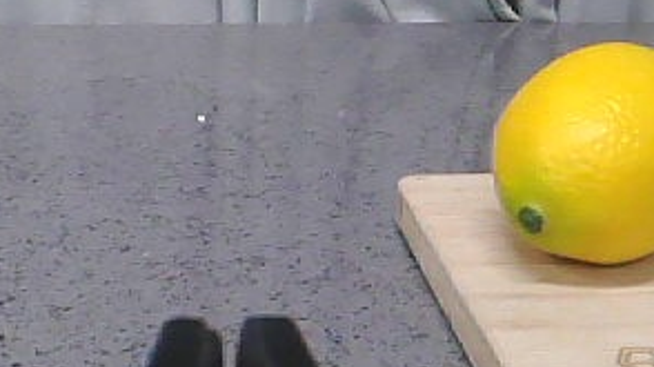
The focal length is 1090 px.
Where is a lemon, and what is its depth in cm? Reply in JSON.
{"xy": [612, 141], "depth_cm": 32.9}
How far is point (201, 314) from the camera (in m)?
0.361
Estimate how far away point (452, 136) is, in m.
0.533
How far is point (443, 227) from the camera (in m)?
0.382
